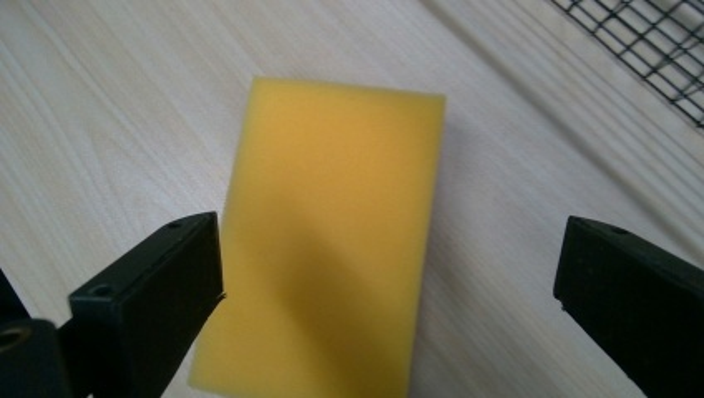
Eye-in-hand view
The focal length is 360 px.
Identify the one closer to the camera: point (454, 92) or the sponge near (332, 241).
the sponge near (332, 241)
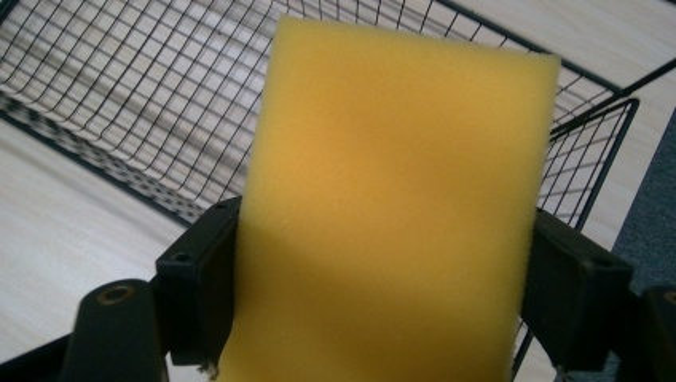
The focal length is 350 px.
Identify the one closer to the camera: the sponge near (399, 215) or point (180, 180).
the sponge near (399, 215)
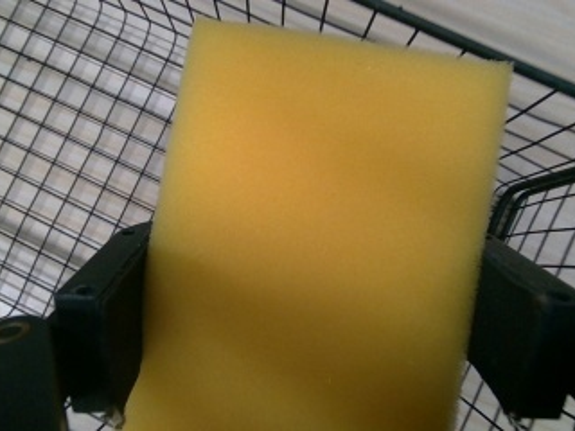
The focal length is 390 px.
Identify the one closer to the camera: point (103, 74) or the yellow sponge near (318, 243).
the yellow sponge near (318, 243)
